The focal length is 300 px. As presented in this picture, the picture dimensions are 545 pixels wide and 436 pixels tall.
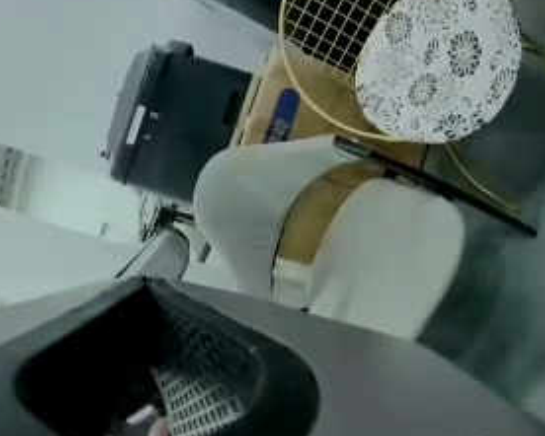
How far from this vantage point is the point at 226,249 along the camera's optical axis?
84.7 centimetres

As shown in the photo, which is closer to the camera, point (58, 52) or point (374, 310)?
point (374, 310)

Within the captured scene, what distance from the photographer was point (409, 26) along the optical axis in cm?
68.0

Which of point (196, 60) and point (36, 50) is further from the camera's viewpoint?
point (36, 50)

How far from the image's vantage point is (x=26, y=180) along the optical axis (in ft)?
9.848

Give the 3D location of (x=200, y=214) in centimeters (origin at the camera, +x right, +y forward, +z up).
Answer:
(-19.3, 82.1, 0.7)

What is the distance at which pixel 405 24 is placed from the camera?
2.262 ft

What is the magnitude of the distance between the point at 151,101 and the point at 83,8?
0.963m

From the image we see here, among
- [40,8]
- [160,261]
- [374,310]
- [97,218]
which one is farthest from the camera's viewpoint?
[97,218]

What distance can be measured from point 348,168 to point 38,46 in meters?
1.624

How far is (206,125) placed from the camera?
0.963m

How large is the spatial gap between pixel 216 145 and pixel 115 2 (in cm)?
107.2

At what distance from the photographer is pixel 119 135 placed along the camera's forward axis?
88.3 cm

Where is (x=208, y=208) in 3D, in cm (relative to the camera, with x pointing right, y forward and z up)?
(-16.9, 81.4, 2.3)

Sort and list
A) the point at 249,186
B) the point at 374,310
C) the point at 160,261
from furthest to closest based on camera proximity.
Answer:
1. the point at 249,186
2. the point at 374,310
3. the point at 160,261

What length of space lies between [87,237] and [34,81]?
101.9 cm

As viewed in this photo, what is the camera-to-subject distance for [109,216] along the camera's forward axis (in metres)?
3.651

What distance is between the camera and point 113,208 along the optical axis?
11.881ft

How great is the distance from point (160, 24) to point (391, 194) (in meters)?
1.398

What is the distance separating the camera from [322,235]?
1011mm

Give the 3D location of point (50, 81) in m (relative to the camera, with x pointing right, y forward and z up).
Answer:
(-1.164, 1.181, 0.707)

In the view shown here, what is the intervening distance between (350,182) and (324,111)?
0.248 m
